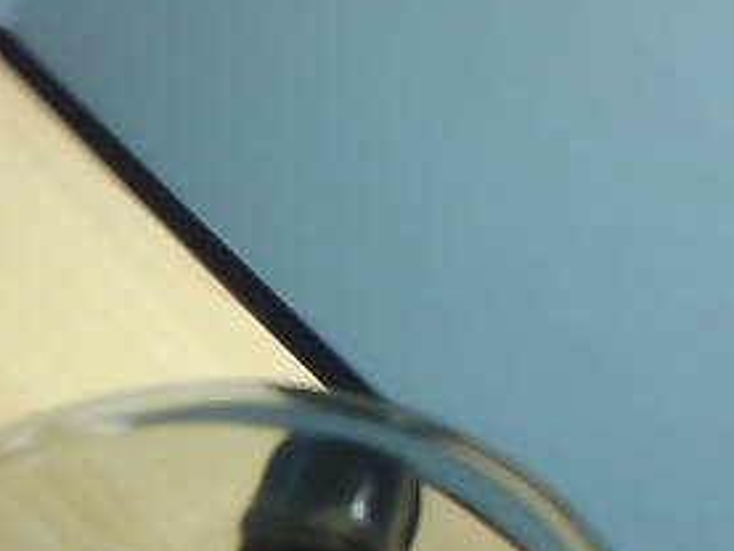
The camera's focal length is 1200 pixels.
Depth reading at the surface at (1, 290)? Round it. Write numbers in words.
fifty-nine centimetres
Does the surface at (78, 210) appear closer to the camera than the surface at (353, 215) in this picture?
yes
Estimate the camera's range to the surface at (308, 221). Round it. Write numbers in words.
one hundred sixty-six centimetres
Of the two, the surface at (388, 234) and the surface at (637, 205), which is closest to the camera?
the surface at (637, 205)
